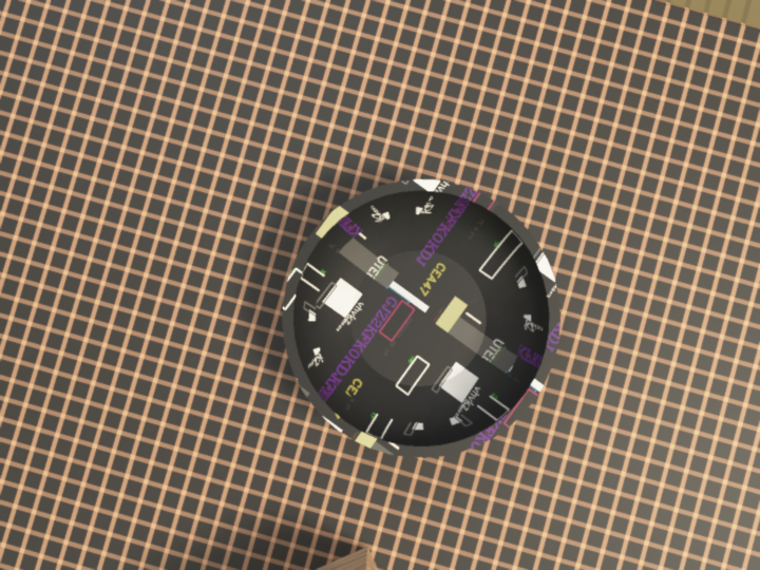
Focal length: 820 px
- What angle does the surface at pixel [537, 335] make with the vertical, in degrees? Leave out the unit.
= 26
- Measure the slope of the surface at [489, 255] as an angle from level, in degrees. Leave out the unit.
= 43
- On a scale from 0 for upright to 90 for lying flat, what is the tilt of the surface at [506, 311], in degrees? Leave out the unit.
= 50
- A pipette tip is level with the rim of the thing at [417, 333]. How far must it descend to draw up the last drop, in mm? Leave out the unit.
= 29
